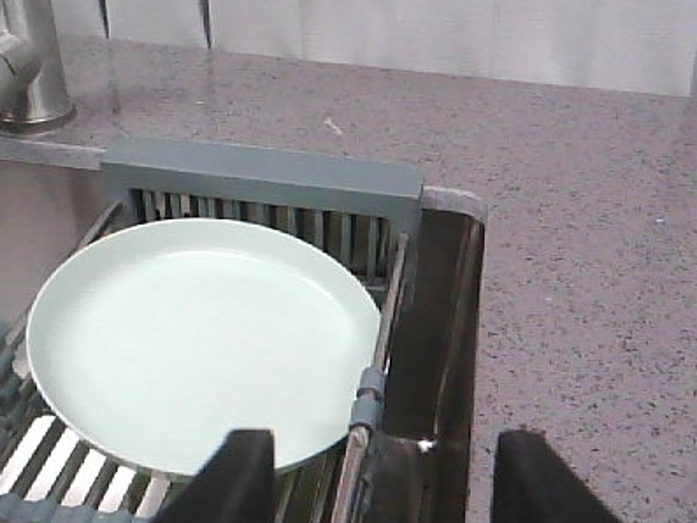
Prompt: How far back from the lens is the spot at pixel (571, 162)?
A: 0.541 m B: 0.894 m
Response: A

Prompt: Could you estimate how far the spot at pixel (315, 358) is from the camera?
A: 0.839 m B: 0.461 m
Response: B

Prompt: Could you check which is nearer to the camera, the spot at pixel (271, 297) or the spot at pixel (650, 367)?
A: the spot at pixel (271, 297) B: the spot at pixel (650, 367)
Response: B

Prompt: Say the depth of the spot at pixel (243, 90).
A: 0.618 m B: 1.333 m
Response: A

